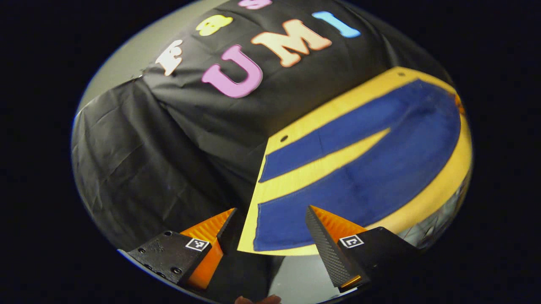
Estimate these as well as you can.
Do you think the point at (293, 185) or the point at (173, 208) is closer to the camera?
point at (293, 185)
What's the depth of the point at (178, 107) in this frame, in m? Leave out the unit.
0.679
Depth of the point at (173, 210) from the viewer, in m? Leave out the unit.
0.523
Compute the depth of the point at (228, 63) in camera coordinates. Give it in m. Leave out the unit.
0.506
